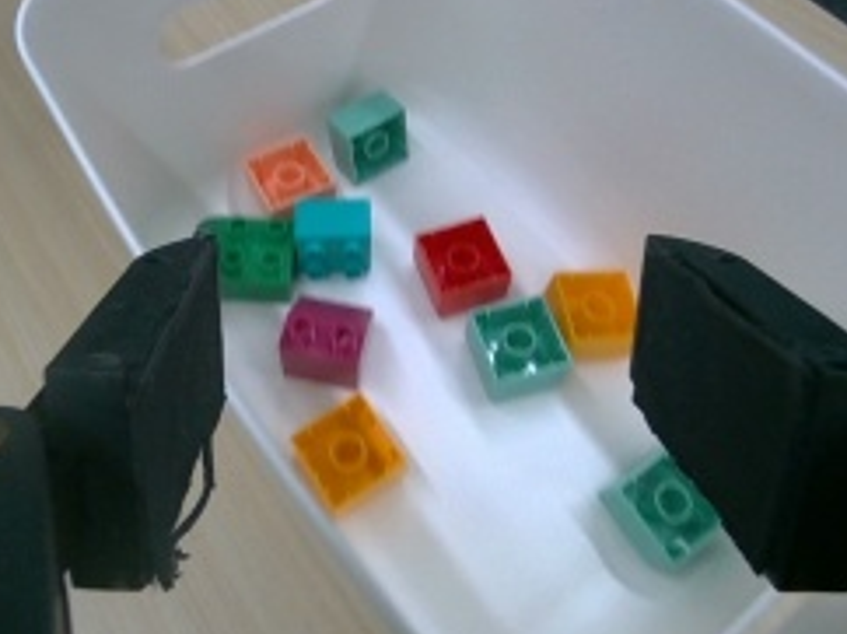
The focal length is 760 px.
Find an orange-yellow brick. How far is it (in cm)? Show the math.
Position in the image: (351, 457)
Edges: (325, 418), (370, 489)
Size in the image = √((370 - 325)² + (489 - 418)²) = 84 px
True size ≈ 3.0 cm
Depth = focal length × true size / size in the image = 760 × 3.0 / 84 = 27.1 cm
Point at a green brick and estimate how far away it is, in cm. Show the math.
Position in the image: (253, 239)
Edges: (246, 218), (246, 299)
Size in the image = 299 - 218 = 81 px
True size ≈ 3.4 cm
Depth = focal length × true size / size in the image = 760 × 3.4 / 81 = 31.9 cm
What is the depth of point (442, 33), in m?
0.33
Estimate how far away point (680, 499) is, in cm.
26.7
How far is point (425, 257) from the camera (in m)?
0.32
